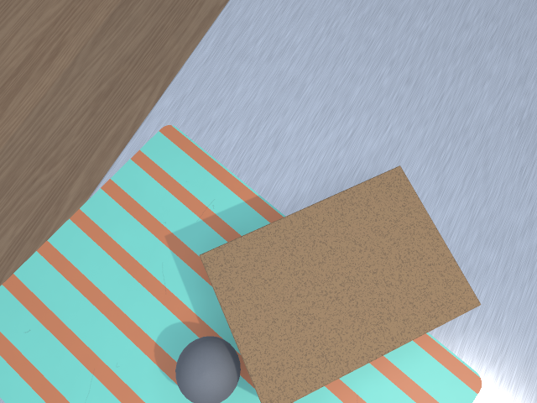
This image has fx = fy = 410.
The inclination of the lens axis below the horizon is 74°.
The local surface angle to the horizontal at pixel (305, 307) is 0°.
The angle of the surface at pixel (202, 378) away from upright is 83°.
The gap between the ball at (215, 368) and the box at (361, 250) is 0.5 centimetres.
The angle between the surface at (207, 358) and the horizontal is 24°.
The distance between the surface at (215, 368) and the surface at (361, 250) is 15.8 centimetres.
